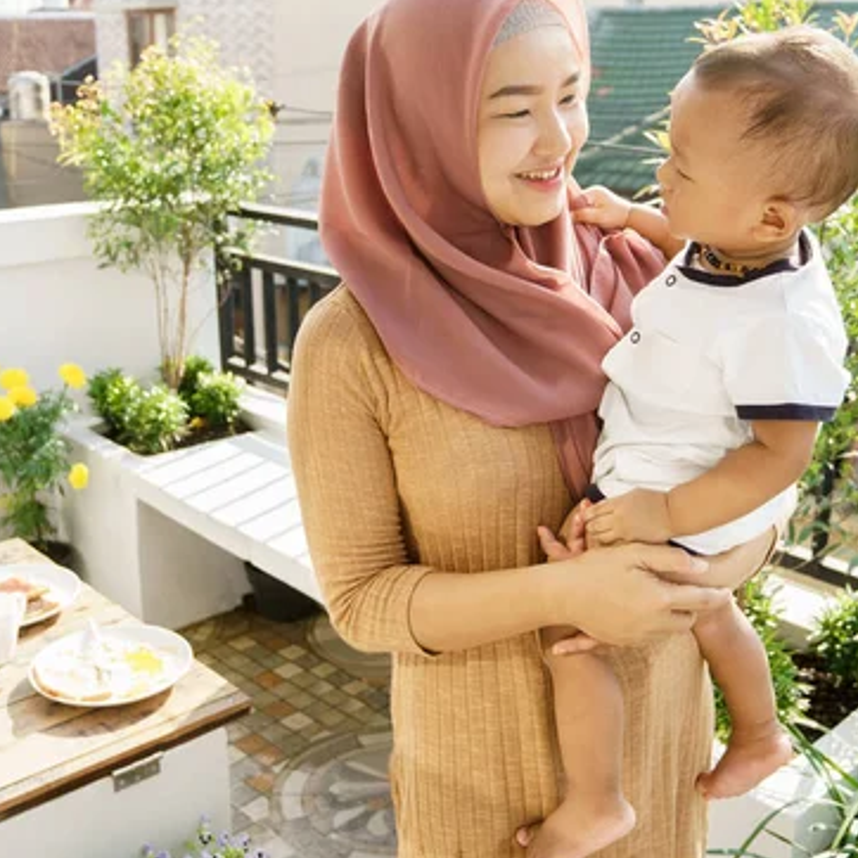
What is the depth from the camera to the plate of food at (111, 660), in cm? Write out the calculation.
Opposite edges: (29, 666), (193, 662)
Real span parallel to the image plane ≈ 31.8 cm
Span in the image = √((193 - 29)² + (666 - 662)²) = 164 px
Focal length ≈ 1090 px
Depth = focal length · real span / span in the image = 1090 · 31.8 / 164 = 211.4 cm
